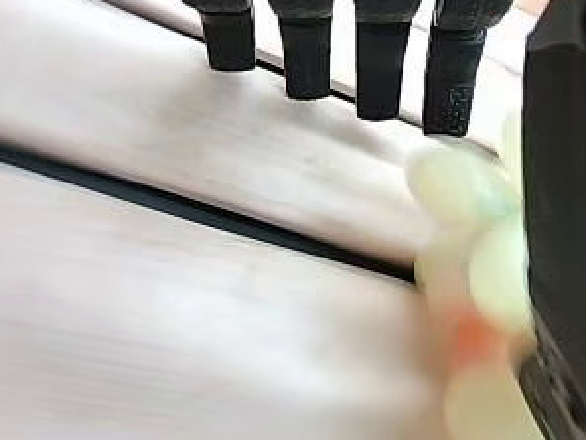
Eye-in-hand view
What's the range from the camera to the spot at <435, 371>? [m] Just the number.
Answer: 0.145
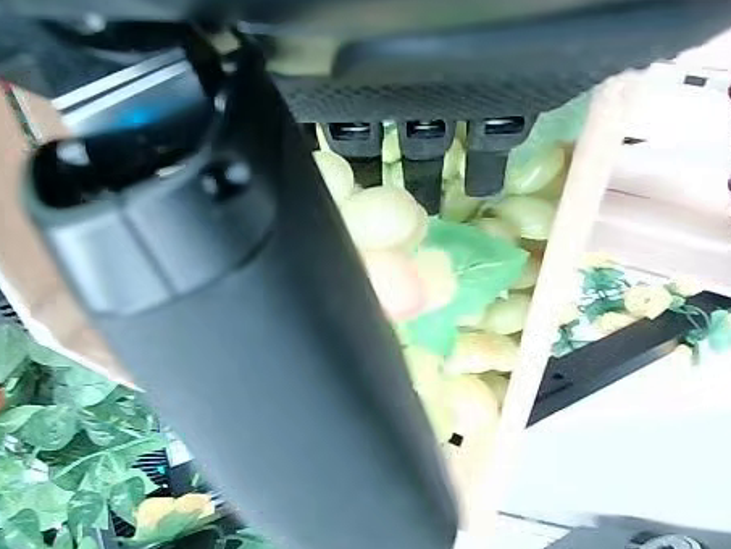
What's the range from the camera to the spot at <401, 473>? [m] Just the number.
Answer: 0.072
